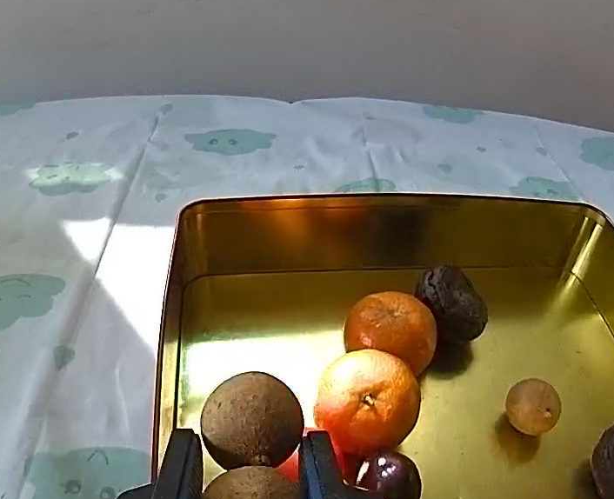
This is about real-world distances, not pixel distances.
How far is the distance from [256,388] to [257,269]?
170 millimetres

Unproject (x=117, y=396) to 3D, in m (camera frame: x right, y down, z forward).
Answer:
(-0.083, 0.064, 0.218)

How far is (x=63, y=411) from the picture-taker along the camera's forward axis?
20.8cm

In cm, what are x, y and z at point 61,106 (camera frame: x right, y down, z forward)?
(-22.5, -13.9, 45.1)

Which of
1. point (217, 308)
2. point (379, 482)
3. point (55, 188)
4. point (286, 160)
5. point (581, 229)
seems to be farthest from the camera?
point (286, 160)

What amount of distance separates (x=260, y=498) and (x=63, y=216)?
0.923 ft

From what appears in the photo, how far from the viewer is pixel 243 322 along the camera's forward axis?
10.19 inches

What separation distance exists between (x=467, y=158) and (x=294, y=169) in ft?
0.47

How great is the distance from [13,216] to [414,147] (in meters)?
0.30

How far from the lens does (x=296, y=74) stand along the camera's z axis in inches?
23.05

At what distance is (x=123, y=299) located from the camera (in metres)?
0.27

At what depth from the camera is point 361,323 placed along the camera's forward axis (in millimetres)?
226

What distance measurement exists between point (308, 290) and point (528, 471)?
0.14m

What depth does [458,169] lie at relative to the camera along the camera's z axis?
1.317ft

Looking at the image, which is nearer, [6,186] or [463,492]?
[463,492]

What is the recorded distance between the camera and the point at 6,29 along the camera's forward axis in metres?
0.53

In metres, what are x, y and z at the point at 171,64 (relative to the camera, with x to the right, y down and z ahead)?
(-0.150, -0.215, 0.574)

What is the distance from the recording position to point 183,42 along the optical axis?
1.838ft

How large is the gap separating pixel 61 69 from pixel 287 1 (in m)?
0.28

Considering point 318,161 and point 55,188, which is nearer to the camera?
point 55,188

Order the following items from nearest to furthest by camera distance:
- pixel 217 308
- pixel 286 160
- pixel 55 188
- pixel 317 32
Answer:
pixel 217 308 < pixel 55 188 < pixel 286 160 < pixel 317 32

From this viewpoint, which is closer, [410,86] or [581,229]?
[581,229]

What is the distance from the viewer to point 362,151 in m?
0.40
